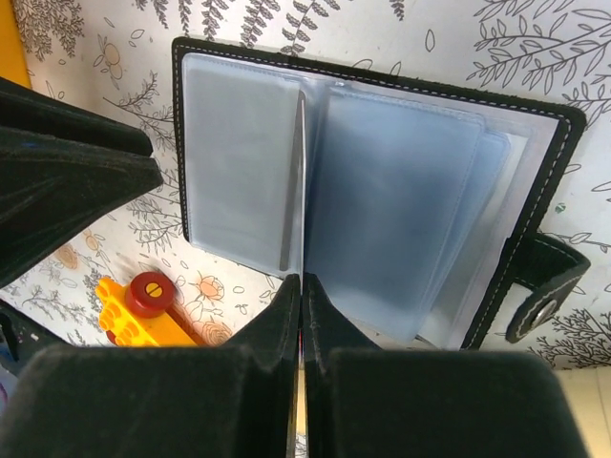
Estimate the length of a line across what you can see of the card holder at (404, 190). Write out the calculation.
Physical size ≈ 15.5 cm
Edges: (179, 168), (535, 234)
Apparent size = √((535 − 179)² + (234 − 168)²) = 362 px
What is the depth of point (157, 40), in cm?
16.9
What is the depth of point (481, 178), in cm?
12.3
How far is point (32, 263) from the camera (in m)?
0.138
